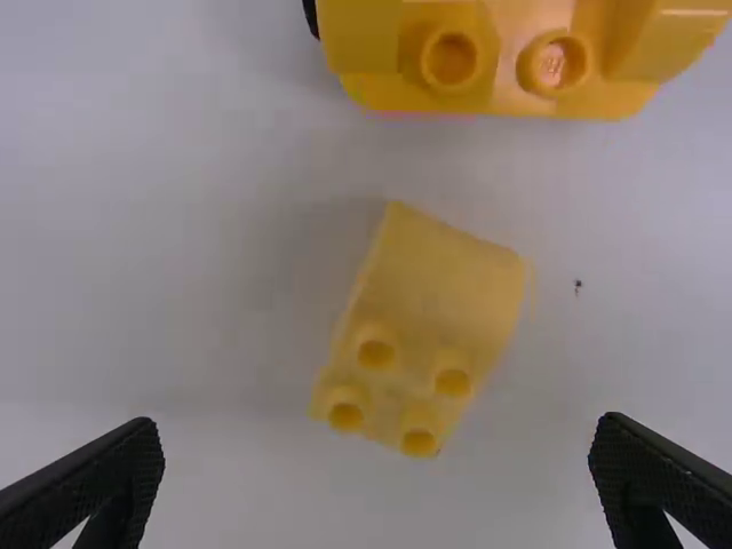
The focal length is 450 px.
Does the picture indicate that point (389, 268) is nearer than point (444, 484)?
Yes

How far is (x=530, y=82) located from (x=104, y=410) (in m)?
0.132

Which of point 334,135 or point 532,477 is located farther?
point 532,477

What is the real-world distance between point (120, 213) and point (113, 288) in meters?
0.020

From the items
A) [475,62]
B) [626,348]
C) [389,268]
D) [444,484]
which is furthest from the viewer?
[444,484]

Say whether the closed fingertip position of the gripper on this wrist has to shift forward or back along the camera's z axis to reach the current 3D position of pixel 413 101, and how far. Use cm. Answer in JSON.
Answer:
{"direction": "back", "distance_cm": 2.1}

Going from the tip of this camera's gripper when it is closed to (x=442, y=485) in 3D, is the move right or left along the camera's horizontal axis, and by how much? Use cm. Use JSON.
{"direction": "right", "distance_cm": 1.9}

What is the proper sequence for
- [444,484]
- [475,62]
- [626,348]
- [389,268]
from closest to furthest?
[475,62] → [389,268] → [626,348] → [444,484]

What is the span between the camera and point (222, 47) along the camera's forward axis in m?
0.087

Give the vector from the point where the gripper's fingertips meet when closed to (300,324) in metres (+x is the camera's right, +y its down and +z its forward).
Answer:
(-0.019, -0.023, 0.016)

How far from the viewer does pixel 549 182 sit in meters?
0.095

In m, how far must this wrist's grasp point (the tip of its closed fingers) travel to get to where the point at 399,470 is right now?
0.040

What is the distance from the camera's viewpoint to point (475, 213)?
3.86 inches

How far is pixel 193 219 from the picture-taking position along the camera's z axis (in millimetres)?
101

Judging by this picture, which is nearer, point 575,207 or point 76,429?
point 575,207

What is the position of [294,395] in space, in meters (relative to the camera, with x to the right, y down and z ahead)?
(-0.022, 0.031, 0.119)

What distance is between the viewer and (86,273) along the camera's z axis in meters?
0.107

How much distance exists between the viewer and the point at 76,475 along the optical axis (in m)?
0.069

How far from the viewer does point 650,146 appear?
0.299 ft

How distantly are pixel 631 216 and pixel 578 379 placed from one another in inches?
1.70

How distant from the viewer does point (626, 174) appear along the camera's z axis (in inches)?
3.68

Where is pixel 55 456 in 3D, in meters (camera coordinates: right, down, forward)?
(-0.095, 0.053, 0.131)

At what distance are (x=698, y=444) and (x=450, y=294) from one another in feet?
0.296

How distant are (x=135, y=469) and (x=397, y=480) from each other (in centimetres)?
7.3

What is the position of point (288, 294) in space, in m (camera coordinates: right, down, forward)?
(-0.021, 0.004, 0.108)

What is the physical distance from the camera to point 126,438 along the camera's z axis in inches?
3.23

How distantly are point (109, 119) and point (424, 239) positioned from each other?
71mm
